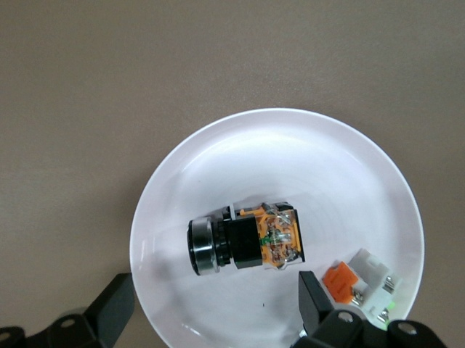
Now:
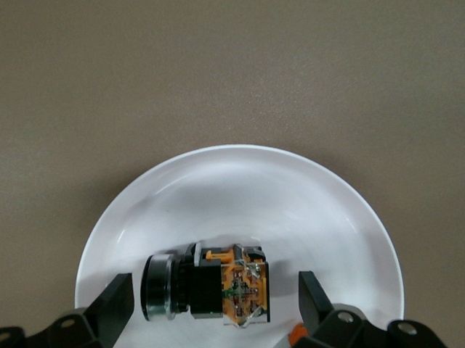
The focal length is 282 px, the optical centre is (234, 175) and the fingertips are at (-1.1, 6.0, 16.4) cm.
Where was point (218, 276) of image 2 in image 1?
[254, 226]
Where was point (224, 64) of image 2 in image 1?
[231, 43]
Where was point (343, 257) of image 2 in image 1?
[362, 202]
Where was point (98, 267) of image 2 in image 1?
[146, 240]
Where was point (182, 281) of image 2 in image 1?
[222, 236]
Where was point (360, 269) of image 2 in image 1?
[379, 211]
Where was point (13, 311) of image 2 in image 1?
[69, 296]
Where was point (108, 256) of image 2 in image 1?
[153, 229]
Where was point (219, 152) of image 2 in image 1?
[238, 120]
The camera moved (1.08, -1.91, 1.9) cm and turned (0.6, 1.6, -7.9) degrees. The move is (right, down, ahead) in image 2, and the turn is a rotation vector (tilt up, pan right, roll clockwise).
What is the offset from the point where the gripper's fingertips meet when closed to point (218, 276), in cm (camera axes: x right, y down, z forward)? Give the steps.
Match in image 1: (254, 226)
Lens distortion: small
Corrected for the turn = (254, 226) rotated by (-0.6, -1.6, 7.9) degrees = (239, 231)
Shift in y = 231 - 276 = -45 px
Pixels from centre = 231 - 175 = 56 px
Depth = (focal length × move down - pixels from centre × move ahead) / shift = (282 × (-1.91) - 56 × 1.9) / (-45) = (-538.62 - 106.4) / (-45) = -645.02 / (-45) = 14.3 cm
Right of the camera = (x - centre x) × depth / focal length = (218 - 234) × 14.3 / 282 = -0.8 cm
Down from the camera = (y - centre y) × depth / focal length = (276 - 175) × 14.3 / 282 = 5.1 cm
From the fingertips = (right, down, depth) - fingertips = (-0.8, 5.1, 14.3) - (-1.1, 6.0, 16.4) = (0.3, -0.9, -2.1) cm
Between the fingers? maybe
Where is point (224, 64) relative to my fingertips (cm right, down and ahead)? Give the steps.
Match in image 1: (231, 43)
Lens distortion: small
Corrected for the turn = (231, 43) rotated by (-0.6, -1.6, 7.9) degrees = (241, 47)
Shift in x = 241 - 224 = 17 px
Pixels from centre = 241 - 234 = 7 px
Depth = (focal length × move right - pixels from centre × move ahead) / shift = (282 × 1.08 - 7 × 1.9) / 17 = (304.56 - 13.3) / 17 = 291.26 / 17 = 17.1 cm
Right of the camera = (x - centre x) × depth / focal length = (224 - 234) × 17.1 / 282 = -0.6 cm
Down from the camera = (y - centre y) × depth / focal length = (64 - 175) × 17.1 / 282 = -6.7 cm
From the fingertips = (right, down, depth) - fingertips = (-0.6, -6.7, 17.1) - (-1.1, 6.0, 16.4) = (0.5, -12.7, 0.7) cm
Between the fingers? no
